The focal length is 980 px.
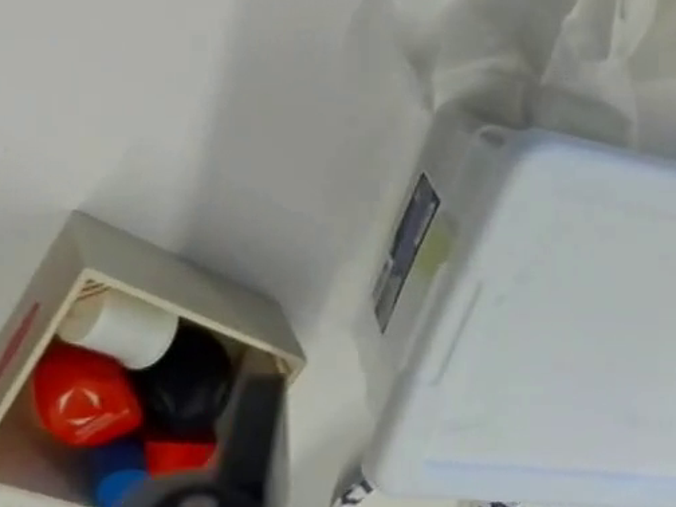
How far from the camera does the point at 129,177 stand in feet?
1.694

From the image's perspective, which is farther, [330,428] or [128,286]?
[330,428]

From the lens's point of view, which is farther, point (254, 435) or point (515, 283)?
point (515, 283)

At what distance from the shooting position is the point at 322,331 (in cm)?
59.6

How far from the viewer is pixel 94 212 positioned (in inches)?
20.43

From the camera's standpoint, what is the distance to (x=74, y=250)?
474 millimetres

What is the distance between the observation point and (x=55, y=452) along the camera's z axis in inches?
20.16

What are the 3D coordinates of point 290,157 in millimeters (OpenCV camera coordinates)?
(-26, -52, 538)

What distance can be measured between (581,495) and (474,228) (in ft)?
0.666

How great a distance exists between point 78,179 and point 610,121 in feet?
0.959

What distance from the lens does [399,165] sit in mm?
560

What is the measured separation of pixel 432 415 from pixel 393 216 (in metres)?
0.131

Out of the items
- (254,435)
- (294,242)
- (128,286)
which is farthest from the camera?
(294,242)

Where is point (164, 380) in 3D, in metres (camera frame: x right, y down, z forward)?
(-0.090, 0.066, 0.513)

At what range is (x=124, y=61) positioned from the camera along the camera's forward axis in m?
0.488

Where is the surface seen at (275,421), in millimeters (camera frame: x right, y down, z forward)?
(-9, 24, 139)

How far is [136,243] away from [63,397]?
0.293 feet

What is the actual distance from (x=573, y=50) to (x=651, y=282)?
0.126 m

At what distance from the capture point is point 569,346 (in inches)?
19.60

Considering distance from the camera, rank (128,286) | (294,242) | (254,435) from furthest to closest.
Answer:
1. (294,242)
2. (128,286)
3. (254,435)

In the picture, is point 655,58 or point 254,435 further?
point 655,58

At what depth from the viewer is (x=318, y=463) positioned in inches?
25.34

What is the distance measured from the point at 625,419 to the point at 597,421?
0.058ft
